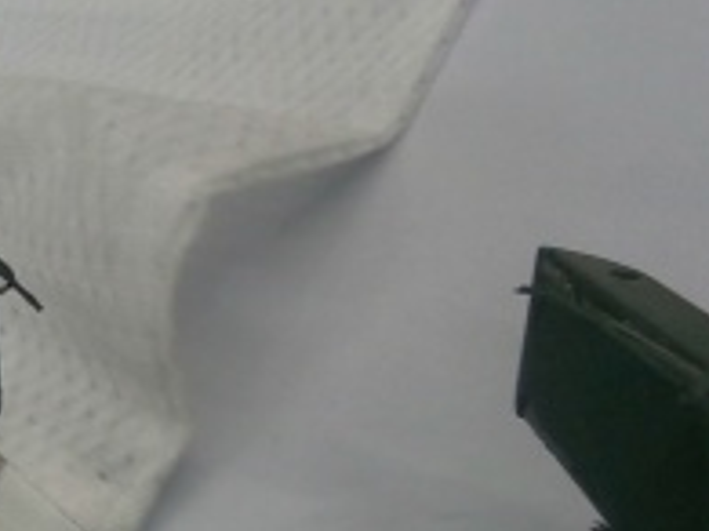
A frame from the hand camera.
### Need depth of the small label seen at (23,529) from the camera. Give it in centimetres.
Close to 15.9 cm.

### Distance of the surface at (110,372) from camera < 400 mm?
yep

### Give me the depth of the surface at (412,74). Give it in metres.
0.202 m or so.

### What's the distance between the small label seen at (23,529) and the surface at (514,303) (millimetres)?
Just about 113 mm.

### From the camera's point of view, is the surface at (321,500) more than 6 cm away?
yep

